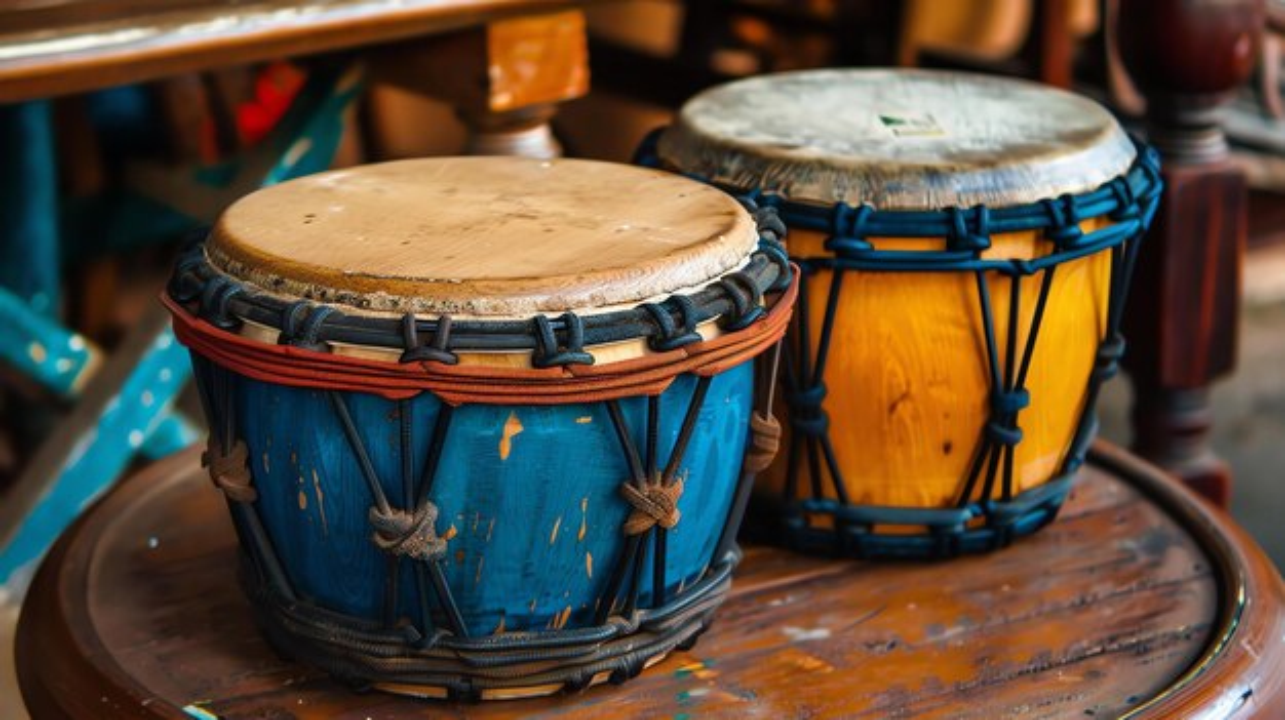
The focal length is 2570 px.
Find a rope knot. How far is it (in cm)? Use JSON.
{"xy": [407, 532], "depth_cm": 99.7}
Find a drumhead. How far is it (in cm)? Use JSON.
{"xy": [481, 236], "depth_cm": 103.1}
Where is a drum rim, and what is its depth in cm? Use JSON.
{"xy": [491, 333], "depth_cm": 96.5}
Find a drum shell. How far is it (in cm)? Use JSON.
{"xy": [483, 497], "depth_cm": 100.4}
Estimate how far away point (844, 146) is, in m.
1.143
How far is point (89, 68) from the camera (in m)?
1.212
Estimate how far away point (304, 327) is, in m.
0.970
